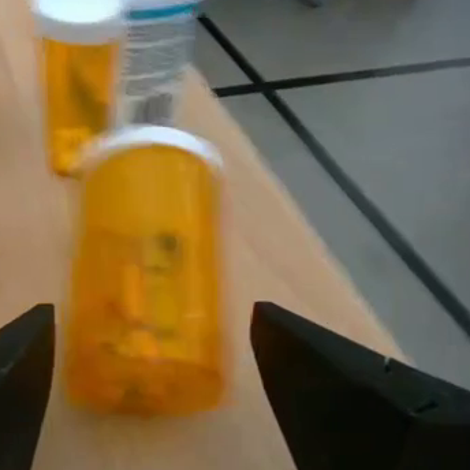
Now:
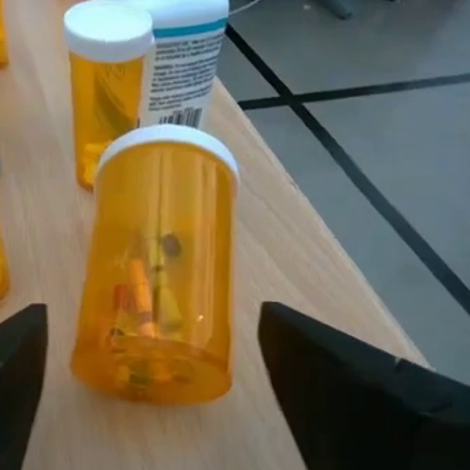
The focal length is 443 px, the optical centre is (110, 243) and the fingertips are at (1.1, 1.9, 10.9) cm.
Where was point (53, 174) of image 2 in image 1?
[25, 160]
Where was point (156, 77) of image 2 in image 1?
[129, 61]
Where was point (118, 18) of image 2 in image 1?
out of view
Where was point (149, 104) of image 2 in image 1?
[123, 89]
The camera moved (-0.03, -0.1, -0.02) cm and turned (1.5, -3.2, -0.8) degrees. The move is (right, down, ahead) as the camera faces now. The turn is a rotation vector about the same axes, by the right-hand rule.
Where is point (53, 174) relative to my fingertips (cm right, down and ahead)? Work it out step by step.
Same point in image 1: (25, 160)
Lens distortion: small
Corrected for the turn = (25, 160) rotated by (-1.5, 3.2, 0.8) degrees = (52, 172)
Shift in y = 172 - 174 = -2 px, too small to triangulate
Depth ~ 17.4 cm
Right of the camera = (x - centre x) * depth / focal length = (53 - 110) * 17.4 / 443 = -2.2 cm
Down from the camera = (y - centre y) * depth / focal length = (174 - 243) * 17.4 / 443 = -2.7 cm
Offset = (right, down, depth) - fingertips = (-2.2, -2.7, 17.4) - (1.1, 1.9, 10.9) = (-3.3, -4.6, 6.5) cm
Would the fingertips close on that exact spot? no
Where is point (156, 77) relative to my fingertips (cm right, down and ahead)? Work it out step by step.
Same point in image 1: (129, 61)
Lens distortion: small
Corrected for the turn = (129, 61) rotated by (-1.5, 3.2, 0.8) degrees = (156, 74)
Shift in y = 74 - 77 = -3 px, too small to triangulate
Depth ~ 15.0 cm
Right of the camera = (x - centre x) * depth / focal length = (156 - 110) * 15.0 / 443 = 1.6 cm
Down from the camera = (y - centre y) * depth / focal length = (77 - 243) * 15.0 / 443 = -5.6 cm
Offset = (right, down, depth) - fingertips = (1.6, -5.6, 15.0) - (1.1, 1.9, 10.9) = (0.5, -7.5, 4.1) cm
Would the fingertips close on that exact spot? no
